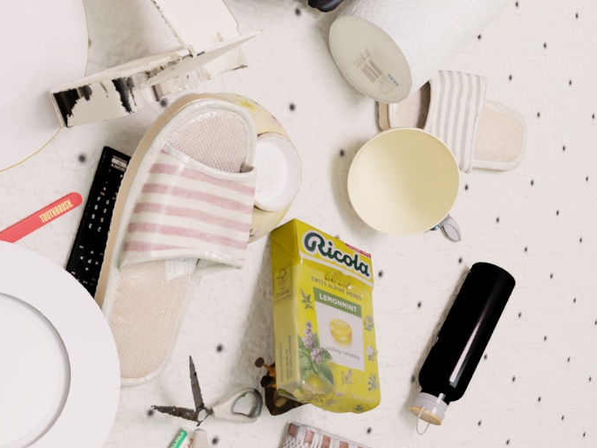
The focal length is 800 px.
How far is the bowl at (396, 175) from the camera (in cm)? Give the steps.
Edge pixels: (346, 181), (460, 181)
Actual span parallel to the image plane ~ 12.4 cm
Span in the image = 460 - 346 = 114 px
Distance = focal length * actual span / span in the image = 800 * 12.4 / 114 = 87.0 cm
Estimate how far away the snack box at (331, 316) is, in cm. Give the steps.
Edge pixels: (321, 230), (328, 411)
Actual span parallel to the image plane ~ 18.1 cm
Span in the image = sqrt((328 - 321)**2 + (411 - 230)**2) = 181 px
Distance = focal length * actual span / span in the image = 800 * 18.1 / 181 = 80.0 cm
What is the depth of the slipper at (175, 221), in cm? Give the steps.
Edge pixels: (204, 93), (141, 382)
Actual span parallel to the image plane ~ 24.7 cm
Span in the image = sqrt((204 - 141)**2 + (382 - 93)**2) = 296 px
Distance = focal length * actual span / span in the image = 800 * 24.7 / 296 = 66.8 cm
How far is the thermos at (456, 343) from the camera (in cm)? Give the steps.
Edge pixels: (498, 266), (423, 421)
Actual span parallel to the image plane ~ 21.5 cm
Span in the image = sqrt((498 - 423)**2 + (421 - 266)**2) = 172 px
Distance = focal length * actual span / span in the image = 800 * 21.5 / 172 = 100.0 cm
